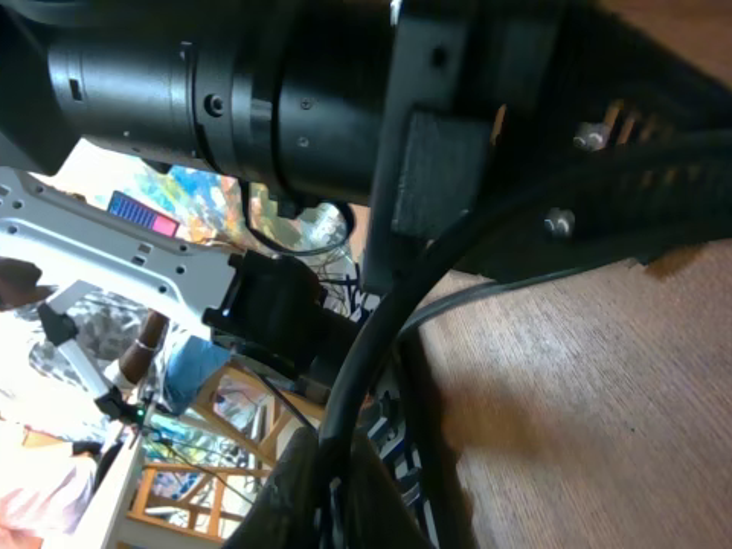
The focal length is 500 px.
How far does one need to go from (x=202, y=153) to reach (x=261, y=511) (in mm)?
103

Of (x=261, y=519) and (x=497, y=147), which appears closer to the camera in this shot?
(x=261, y=519)

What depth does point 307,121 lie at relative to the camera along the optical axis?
0.395ft

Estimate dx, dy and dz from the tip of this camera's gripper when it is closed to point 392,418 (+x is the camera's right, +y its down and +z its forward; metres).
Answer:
(0.025, 0.075, 0.283)

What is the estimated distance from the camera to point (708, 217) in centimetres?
11.8

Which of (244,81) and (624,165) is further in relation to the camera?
(244,81)

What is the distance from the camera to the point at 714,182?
114 millimetres

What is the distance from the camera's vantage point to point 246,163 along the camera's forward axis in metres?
0.134

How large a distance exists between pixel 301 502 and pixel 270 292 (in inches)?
12.20

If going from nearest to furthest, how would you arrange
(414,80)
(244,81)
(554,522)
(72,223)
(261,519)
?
(261,519)
(414,80)
(244,81)
(554,522)
(72,223)

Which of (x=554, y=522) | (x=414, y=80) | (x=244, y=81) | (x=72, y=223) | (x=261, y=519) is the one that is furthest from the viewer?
(x=72, y=223)

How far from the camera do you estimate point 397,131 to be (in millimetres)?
96

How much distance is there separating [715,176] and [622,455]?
6.95 inches

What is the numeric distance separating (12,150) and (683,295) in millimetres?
295

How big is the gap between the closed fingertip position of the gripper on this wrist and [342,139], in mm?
72

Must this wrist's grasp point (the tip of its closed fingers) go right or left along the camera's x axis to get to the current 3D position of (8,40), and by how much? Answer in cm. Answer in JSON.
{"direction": "left", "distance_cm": 9.5}

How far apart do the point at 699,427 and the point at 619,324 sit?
7.0cm

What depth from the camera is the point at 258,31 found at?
0.121 meters

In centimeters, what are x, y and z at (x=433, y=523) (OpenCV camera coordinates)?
(4.1, 15.3, 30.6)

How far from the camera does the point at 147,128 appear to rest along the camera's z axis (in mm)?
136

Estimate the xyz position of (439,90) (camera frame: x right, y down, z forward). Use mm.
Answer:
(13, -33, 90)

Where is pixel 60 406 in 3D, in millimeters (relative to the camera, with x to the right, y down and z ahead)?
(-2213, 954, 3440)

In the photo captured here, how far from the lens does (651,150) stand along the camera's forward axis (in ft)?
0.326

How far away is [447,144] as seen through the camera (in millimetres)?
95

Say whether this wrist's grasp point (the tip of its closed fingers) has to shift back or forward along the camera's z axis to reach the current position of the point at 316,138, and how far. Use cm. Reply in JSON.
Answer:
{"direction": "forward", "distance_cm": 2.7}

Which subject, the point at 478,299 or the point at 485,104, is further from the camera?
the point at 478,299

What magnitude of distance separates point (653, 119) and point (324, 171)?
0.247 ft
